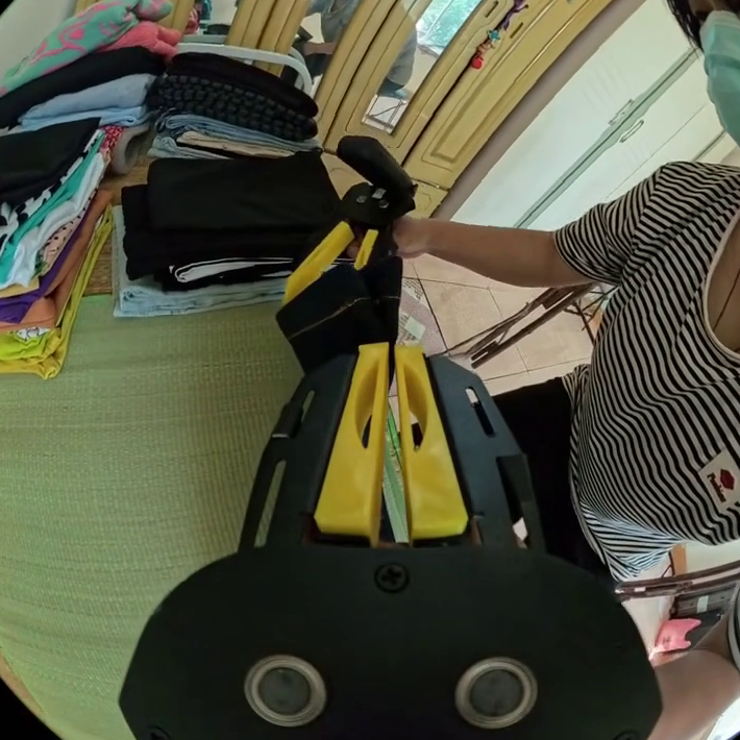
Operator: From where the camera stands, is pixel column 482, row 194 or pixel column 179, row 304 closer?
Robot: Pixel column 179, row 304
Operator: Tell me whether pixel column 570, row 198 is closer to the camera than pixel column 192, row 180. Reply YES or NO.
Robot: NO
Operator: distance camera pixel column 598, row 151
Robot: About 108 centimetres
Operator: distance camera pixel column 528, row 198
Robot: About 146 centimetres
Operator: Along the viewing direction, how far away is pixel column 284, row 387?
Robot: About 42 centimetres
